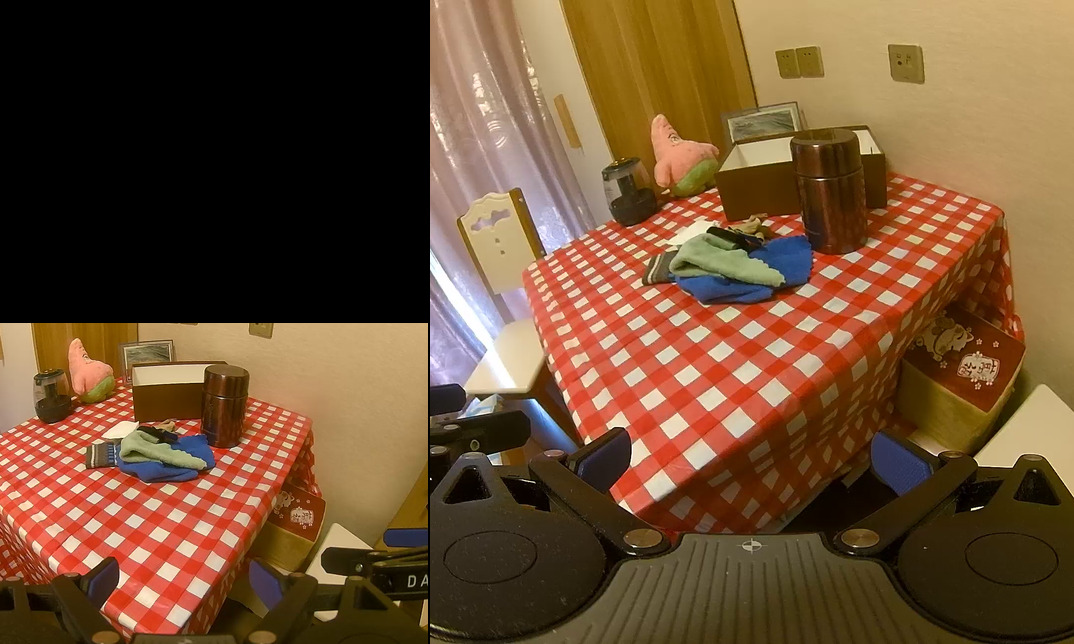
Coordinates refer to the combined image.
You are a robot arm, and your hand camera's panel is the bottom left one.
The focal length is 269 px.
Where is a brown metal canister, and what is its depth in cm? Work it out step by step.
Location: (224, 406)
Edge pixels: (201, 405), (246, 408)
Size in the image = sqrt((246 - 201)**2 + (408 - 405)**2) = 45 px
Real size ~ 10.6 cm
Depth = focal length * real size / size in the image = 269 * 10.6 / 45 = 63.4 cm
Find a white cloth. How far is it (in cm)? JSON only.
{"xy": [120, 430], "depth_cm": 62.6}
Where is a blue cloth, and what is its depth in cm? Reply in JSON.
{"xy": [172, 469], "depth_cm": 55.9}
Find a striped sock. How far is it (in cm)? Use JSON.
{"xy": [101, 455], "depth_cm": 60.1}
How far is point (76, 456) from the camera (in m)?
0.630
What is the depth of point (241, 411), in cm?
61.2
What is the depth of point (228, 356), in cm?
88.2
